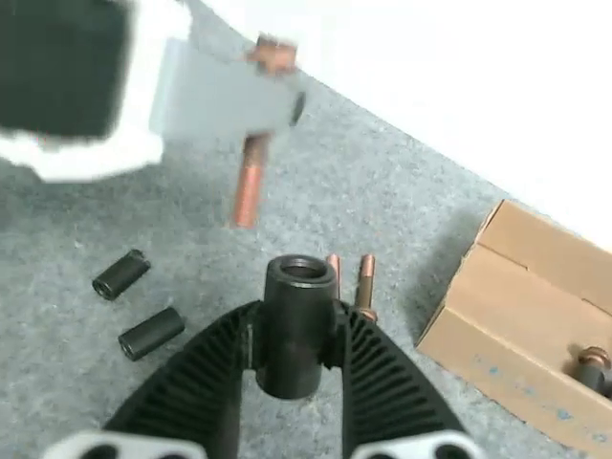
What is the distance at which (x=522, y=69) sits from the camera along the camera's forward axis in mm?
420

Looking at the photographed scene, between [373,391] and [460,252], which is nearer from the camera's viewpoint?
[373,391]

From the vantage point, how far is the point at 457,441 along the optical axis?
0.248 feet

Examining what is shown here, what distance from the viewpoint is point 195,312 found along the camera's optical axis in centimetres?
28.4

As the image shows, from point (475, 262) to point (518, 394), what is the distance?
13.2 cm

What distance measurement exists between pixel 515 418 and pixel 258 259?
205mm

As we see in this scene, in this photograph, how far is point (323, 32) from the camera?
1.771 ft

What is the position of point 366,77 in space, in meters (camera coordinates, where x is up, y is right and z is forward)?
(0.186, 0.061, 0.528)

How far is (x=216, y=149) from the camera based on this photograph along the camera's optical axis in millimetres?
419

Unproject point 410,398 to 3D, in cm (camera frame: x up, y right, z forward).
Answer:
(-3.5, 1.9, 8.9)

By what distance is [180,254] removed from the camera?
31.7cm

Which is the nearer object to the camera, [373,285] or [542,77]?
[373,285]

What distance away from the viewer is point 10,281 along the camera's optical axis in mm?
272

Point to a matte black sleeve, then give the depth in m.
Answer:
(294, 288), 0.110 m

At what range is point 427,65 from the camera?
0.475m

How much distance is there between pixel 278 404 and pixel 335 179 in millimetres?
233

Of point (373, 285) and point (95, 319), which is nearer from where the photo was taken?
point (95, 319)

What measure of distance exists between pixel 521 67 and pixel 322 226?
0.827 ft
